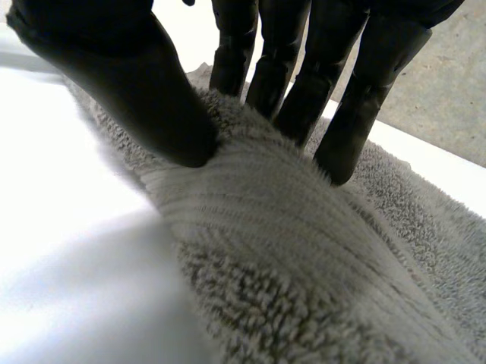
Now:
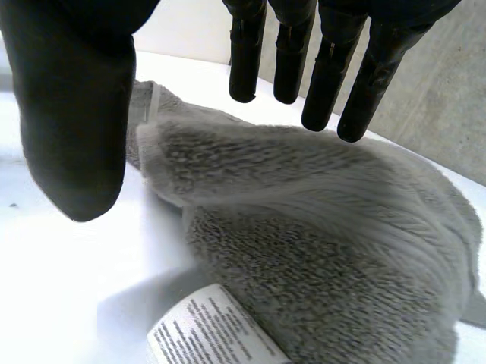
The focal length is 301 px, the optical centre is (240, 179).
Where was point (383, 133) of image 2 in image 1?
[475, 158]
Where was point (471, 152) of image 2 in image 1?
out of view
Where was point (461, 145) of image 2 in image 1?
out of view
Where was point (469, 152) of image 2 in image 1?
out of view
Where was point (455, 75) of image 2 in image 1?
out of view
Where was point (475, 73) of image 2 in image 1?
out of view
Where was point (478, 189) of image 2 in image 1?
out of view
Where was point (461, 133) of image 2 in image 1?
out of view
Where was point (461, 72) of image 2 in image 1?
out of view
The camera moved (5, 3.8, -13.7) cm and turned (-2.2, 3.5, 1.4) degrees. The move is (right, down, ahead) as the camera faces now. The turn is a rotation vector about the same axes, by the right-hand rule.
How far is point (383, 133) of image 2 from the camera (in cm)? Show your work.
Same point in image 1: (475, 158)
Lens distortion: small
Without the rotation = (475, 158) rotated by (2.2, -3.5, -1.4) degrees = (447, 142)
Disparity in x = 447 - 383 = 64 px
Pixels from centre = 447 - 240 = 207 px
Depth = (focal length · move right - pixels from centre · move ahead) / disparity = (301 · 5 - 207 · (-13.7)) / 64 = (1505 - (-2835.9)) / 64 = 4340.9 / 64 = 67.8 cm
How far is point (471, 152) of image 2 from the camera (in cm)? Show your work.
Same point in image 1: out of view, so can't triangulate
Depth ≈ 55.9 cm
